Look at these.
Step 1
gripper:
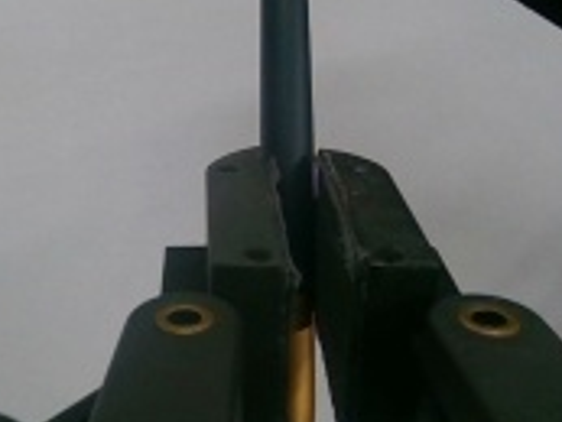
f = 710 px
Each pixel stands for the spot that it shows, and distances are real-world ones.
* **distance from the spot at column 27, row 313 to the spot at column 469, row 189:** 20.8 cm
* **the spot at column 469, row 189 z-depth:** 32.7 cm
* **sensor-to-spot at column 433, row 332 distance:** 7.4 cm
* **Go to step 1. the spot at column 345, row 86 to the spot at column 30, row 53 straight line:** 15.2 cm
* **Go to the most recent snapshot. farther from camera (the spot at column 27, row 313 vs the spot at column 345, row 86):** The spot at column 345, row 86
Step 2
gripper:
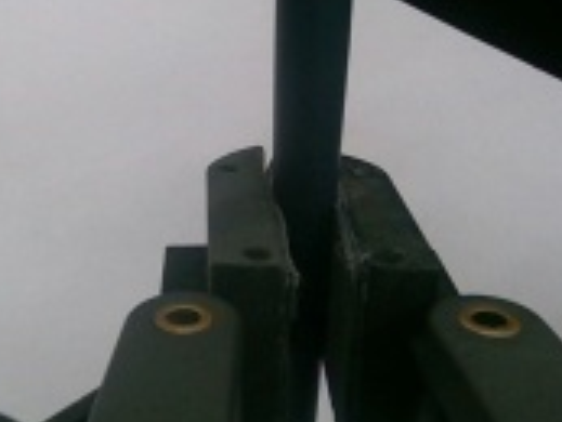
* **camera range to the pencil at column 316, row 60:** 8.5 cm
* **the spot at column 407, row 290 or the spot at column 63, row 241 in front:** The spot at column 407, row 290
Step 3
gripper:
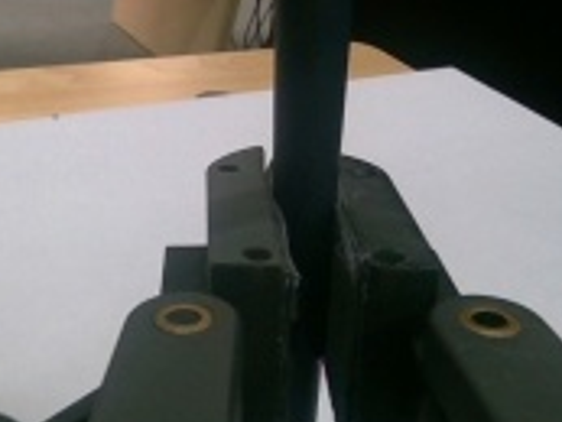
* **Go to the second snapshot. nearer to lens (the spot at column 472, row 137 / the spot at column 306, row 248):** The spot at column 306, row 248
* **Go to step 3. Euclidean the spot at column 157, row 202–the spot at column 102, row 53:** 191.1 cm
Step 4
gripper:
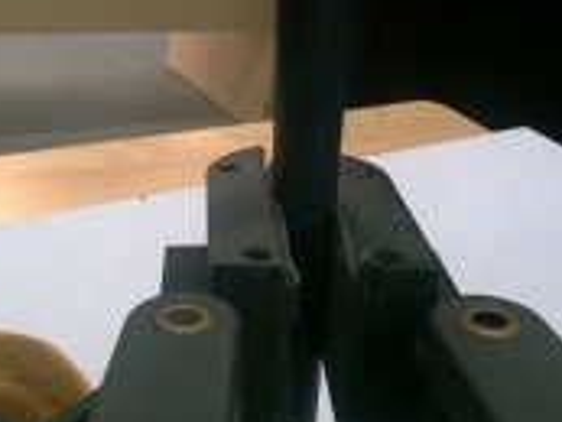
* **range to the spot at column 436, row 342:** 7.5 cm
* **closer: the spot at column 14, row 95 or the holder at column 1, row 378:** The holder at column 1, row 378
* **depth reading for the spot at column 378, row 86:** 159.0 cm
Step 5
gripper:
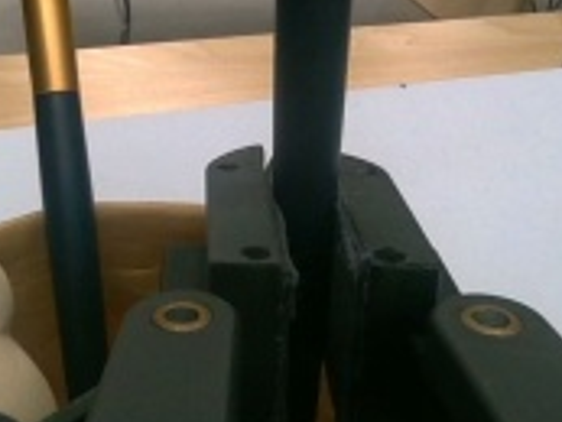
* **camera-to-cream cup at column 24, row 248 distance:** 10.9 cm
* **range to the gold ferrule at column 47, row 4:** 10.5 cm
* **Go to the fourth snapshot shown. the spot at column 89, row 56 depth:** 234.3 cm
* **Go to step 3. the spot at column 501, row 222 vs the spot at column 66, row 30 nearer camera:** The spot at column 501, row 222
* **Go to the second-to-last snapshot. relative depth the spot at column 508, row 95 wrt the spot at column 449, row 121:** 66.7 cm
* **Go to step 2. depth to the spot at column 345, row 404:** 8.6 cm
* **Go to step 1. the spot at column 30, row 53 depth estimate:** 27.6 cm
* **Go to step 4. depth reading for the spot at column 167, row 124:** 204.3 cm
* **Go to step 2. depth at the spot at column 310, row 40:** 8.4 cm
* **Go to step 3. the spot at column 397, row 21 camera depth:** 141.6 cm
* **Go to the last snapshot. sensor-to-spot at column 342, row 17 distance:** 8.4 cm
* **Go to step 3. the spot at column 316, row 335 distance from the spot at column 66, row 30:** 229.2 cm
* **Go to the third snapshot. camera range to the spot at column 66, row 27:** 220.9 cm
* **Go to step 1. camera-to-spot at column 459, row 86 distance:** 39.4 cm
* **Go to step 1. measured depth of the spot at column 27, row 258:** 20.8 cm
